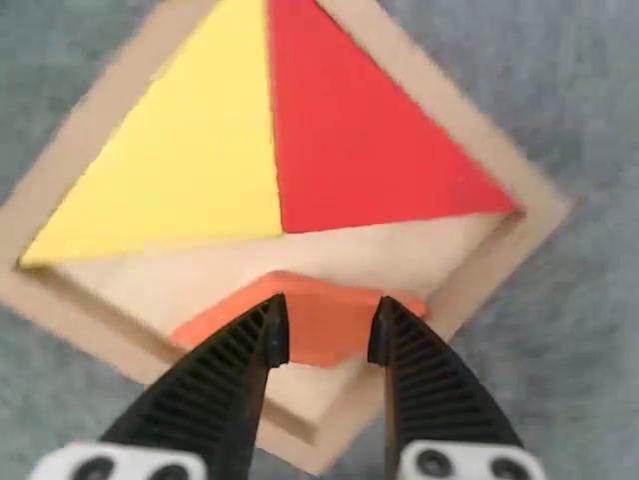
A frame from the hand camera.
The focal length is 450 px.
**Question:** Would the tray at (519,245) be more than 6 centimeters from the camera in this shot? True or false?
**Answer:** True

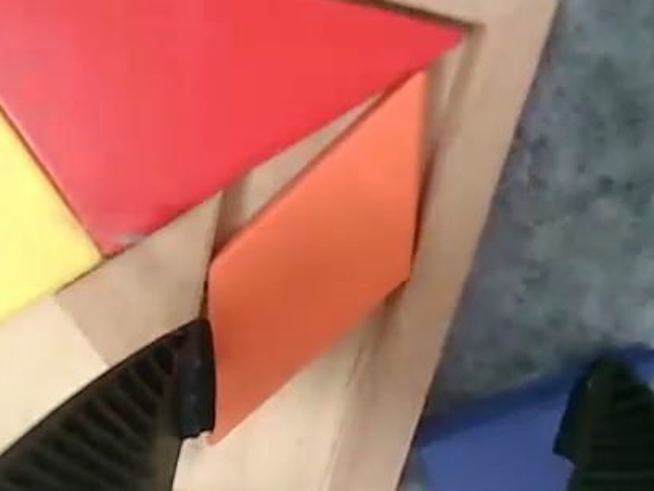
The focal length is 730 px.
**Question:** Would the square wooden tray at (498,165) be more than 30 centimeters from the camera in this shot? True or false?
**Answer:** False

